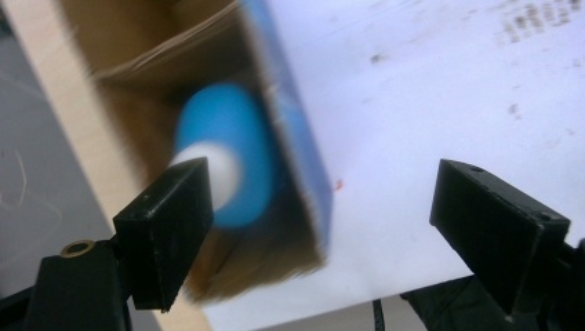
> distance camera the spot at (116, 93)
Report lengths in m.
0.182
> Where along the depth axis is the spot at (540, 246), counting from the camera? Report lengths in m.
0.064
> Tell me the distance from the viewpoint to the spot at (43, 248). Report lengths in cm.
125.9
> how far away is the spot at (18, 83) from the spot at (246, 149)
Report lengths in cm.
142.3
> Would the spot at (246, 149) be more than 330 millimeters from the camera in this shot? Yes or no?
no
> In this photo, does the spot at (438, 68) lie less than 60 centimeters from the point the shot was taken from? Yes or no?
yes
